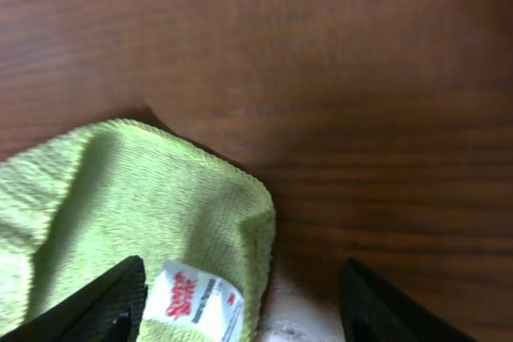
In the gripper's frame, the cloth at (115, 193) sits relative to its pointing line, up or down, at 0.9 centimeters up.
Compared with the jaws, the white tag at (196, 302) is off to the left.
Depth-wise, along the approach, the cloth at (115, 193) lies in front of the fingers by 4.0 centimeters.
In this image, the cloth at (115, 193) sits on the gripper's left.
